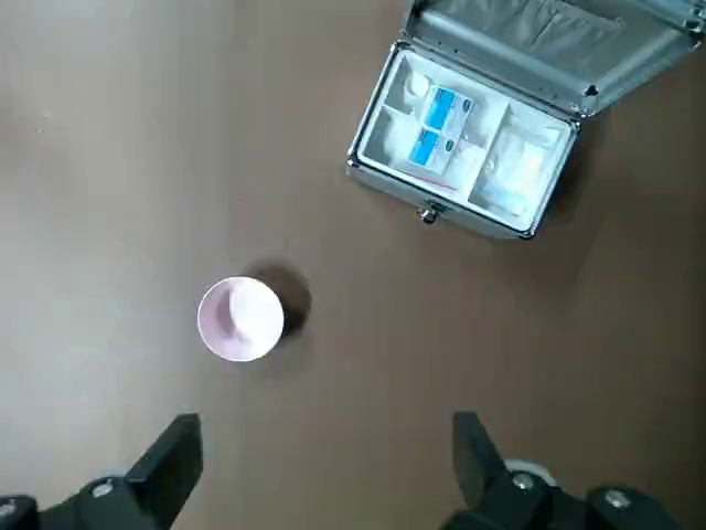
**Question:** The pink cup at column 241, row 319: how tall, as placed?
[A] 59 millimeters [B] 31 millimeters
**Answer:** [B] 31 millimeters

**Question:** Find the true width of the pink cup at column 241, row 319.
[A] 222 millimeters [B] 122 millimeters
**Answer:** [B] 122 millimeters

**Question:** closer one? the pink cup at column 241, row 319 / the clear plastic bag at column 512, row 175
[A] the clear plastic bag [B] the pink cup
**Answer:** [A] the clear plastic bag

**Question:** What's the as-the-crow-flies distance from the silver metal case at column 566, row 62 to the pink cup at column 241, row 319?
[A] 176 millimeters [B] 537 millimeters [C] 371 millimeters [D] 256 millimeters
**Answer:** [B] 537 millimeters

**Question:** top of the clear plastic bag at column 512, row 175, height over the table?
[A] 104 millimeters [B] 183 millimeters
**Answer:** [A] 104 millimeters

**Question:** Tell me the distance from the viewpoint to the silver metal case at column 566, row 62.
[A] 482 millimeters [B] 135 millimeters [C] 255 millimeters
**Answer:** [A] 482 millimeters

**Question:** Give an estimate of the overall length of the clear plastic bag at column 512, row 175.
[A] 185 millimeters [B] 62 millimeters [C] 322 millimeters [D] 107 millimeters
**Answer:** [D] 107 millimeters

